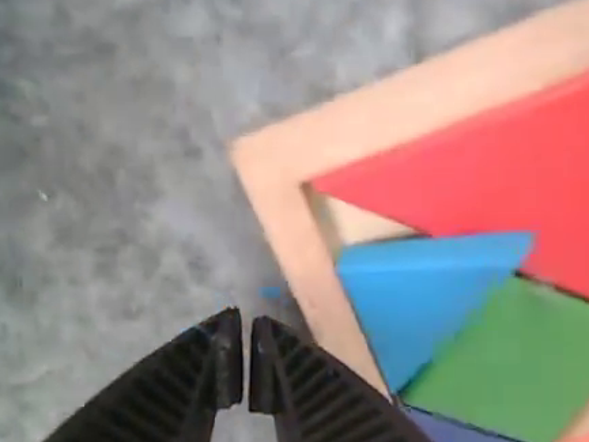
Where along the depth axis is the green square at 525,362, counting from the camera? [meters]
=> 0.122 m
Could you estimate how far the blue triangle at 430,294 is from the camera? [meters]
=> 0.114 m
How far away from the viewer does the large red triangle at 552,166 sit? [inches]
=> 4.2 in
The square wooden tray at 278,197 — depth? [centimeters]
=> 11.0 cm
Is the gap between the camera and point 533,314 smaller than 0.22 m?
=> yes
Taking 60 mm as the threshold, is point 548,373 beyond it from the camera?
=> yes
